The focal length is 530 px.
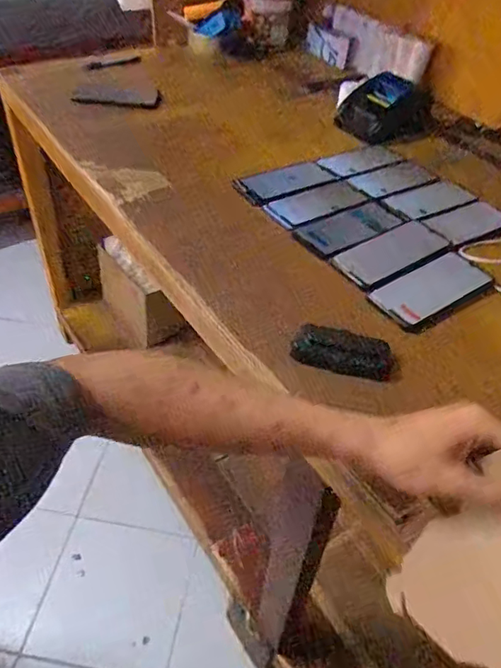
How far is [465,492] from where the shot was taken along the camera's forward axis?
39.3 centimetres

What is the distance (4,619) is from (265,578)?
587 millimetres

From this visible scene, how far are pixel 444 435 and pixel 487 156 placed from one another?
2.793ft

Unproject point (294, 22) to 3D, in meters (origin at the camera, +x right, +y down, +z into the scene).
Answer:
(0.105, -0.747, 1.280)

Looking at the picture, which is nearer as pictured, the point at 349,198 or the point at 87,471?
the point at 349,198

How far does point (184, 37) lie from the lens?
140.5 cm

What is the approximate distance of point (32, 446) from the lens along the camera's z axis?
1.263 ft

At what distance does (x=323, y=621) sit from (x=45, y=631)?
594 millimetres

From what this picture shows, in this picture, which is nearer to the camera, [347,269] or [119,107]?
[347,269]

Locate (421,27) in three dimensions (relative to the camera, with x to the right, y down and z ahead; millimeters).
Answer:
(355, -635, 1106)

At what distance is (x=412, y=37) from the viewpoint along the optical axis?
1111 mm

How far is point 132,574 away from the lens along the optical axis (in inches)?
46.13

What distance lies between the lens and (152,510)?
1.249 meters

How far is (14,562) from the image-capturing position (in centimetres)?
125.4

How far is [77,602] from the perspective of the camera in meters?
1.161

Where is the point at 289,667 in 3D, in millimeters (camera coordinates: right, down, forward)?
(71, 599, 957)

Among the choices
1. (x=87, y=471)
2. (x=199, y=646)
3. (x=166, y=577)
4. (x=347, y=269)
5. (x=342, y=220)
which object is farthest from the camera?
(x=87, y=471)

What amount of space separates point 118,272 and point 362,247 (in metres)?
0.831

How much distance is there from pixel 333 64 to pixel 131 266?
0.737 metres

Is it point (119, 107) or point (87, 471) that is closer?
point (119, 107)

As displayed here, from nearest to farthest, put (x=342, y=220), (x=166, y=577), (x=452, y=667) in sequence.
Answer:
(x=342, y=220)
(x=452, y=667)
(x=166, y=577)

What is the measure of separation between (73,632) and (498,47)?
59.02 inches

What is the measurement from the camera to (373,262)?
73.9cm
